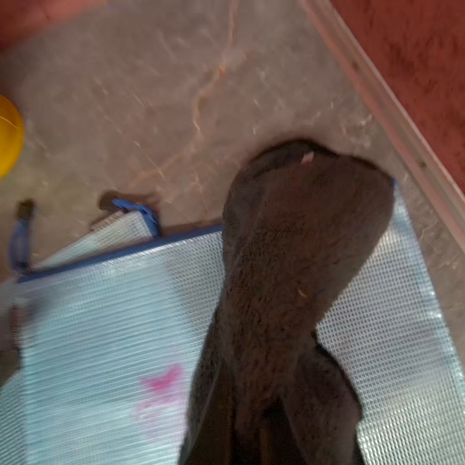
The gap between the jaw tips and the dark fleecy cloth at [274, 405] is about 0.025 m.
